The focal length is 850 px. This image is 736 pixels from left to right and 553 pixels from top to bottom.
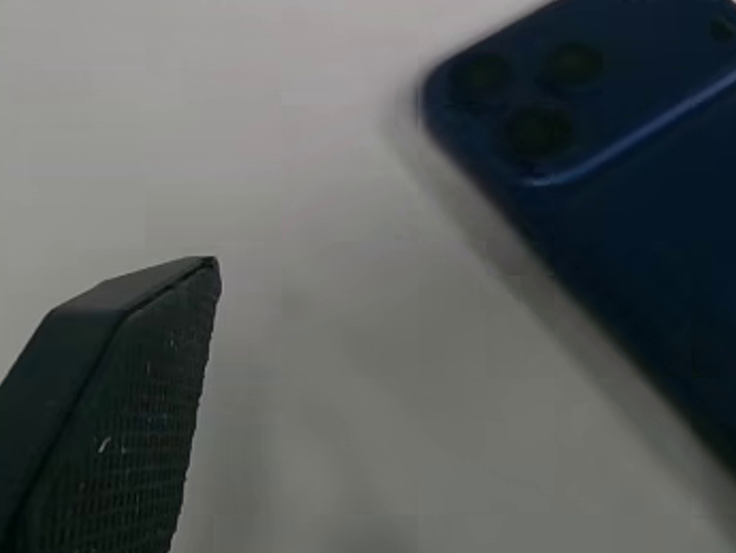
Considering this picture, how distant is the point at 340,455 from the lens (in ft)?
0.46

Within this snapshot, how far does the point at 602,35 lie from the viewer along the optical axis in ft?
0.58

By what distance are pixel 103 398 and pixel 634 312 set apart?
0.322 ft

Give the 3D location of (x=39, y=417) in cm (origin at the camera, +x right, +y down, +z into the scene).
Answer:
(-2.5, 1.1, 6.6)

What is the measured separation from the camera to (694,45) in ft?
0.56

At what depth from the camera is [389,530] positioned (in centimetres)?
13.3

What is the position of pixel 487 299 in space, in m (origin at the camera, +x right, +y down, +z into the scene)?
(0.022, 0.004, 0.156)

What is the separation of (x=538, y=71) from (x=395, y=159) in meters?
0.04

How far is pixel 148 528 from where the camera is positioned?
3.20 inches

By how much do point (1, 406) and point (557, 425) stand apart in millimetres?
96

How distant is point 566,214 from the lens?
0.15 metres

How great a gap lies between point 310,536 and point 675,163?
3.75 inches

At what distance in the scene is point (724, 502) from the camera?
5.09 inches

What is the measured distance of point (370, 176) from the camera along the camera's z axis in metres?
0.17

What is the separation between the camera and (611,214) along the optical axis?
0.505 feet

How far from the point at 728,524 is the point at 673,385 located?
0.073 feet

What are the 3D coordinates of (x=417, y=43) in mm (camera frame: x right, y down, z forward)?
(12, -54, 190)
